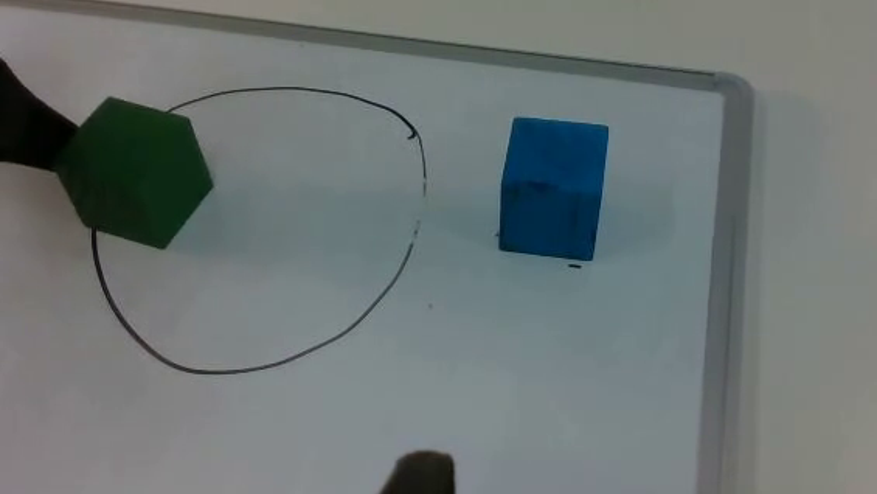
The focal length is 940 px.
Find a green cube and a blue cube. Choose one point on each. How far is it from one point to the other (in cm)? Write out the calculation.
Green cube: pixel (137, 171), depth ≈ 45.8 cm
Blue cube: pixel (553, 188), depth ≈ 44.7 cm
Difference across the image ≈ 20.0 cm
Depth difference = 45.8 - 44.7 = 1.1 cm
Total distance = √(difference across the image² + depth difference²) = √(20.0² + 1.1²) = 20.0 cm
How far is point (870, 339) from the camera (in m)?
0.46
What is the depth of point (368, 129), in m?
0.55
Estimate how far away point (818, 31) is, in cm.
61.3
